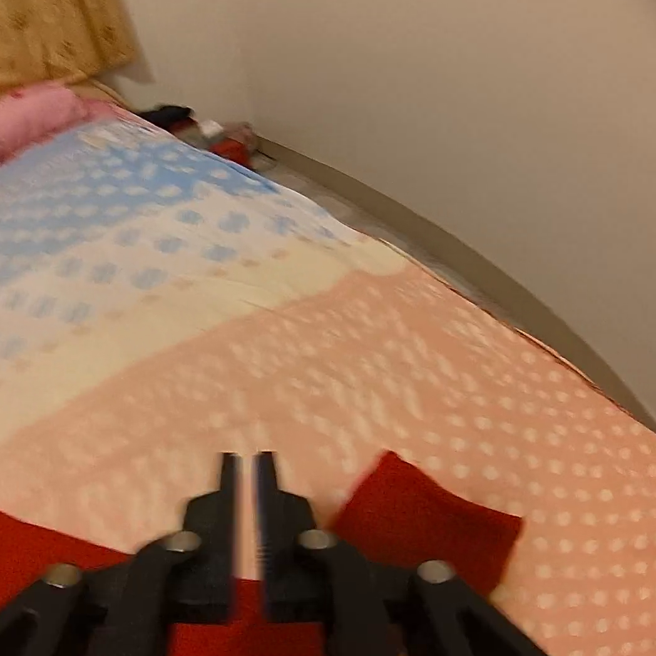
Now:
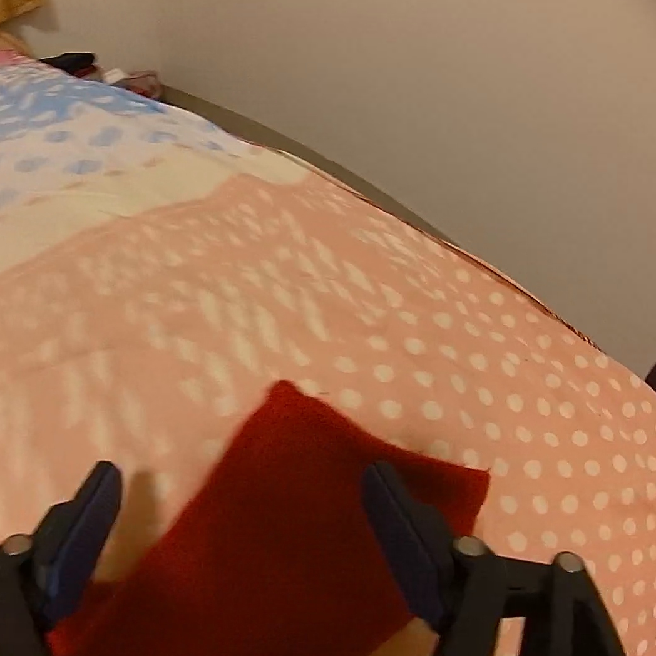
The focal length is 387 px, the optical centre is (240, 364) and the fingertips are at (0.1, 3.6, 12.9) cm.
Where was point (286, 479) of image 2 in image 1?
[388, 517]
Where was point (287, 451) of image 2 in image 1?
[390, 498]
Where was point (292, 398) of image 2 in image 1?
[394, 463]
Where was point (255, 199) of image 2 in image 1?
[366, 295]
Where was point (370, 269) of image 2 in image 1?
[454, 359]
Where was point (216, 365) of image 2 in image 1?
[343, 436]
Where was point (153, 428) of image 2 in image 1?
[299, 479]
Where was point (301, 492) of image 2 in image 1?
[397, 526]
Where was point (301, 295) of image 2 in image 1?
[403, 383]
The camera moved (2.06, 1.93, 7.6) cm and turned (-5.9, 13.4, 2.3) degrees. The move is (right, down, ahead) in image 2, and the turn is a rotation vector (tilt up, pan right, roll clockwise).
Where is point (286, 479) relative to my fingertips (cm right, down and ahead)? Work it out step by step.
Match in image 1: (388, 517)
Lens distortion: too large to triangulate
Estimated depth ≈ 13.7 cm
Right of the camera = (x - centre x) × depth / focal length = (286 - 240) × 13.7 / 387 = 1.6 cm
Down from the camera = (y - centre y) × depth / focal length = (479 - 364) × 13.7 / 387 = 4.1 cm
Offset = (right, down, depth) - fingertips = (1.6, 4.1, 13.7) - (0.1, 3.6, 12.9) = (1.5, 0.5, 0.8) cm
If I closed now, would that point be between the fingertips? maybe
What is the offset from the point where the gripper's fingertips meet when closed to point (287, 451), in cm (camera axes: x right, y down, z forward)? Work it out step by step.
Match in image 1: (390, 498)
Lens distortion: too large to triangulate
Estimated depth ≈ 14.3 cm
Right of the camera = (x - centre x) × depth / focal length = (287 - 240) × 14.3 / 387 = 1.7 cm
Down from the camera = (y - centre y) × depth / focal length = (451 - 364) × 14.3 / 387 = 3.2 cm
Offset = (right, down, depth) - fingertips = (1.7, 3.2, 14.3) - (0.1, 3.6, 12.9) = (1.6, -0.4, 1.4) cm
If I closed now, would that point be between the fingertips? maybe
